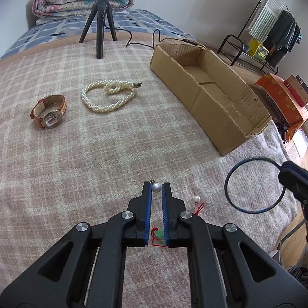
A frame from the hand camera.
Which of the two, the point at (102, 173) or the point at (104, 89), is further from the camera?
the point at (104, 89)
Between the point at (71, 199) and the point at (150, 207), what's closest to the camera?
the point at (150, 207)
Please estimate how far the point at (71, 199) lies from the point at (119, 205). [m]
around 0.058 m
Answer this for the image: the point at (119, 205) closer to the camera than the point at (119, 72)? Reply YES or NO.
YES
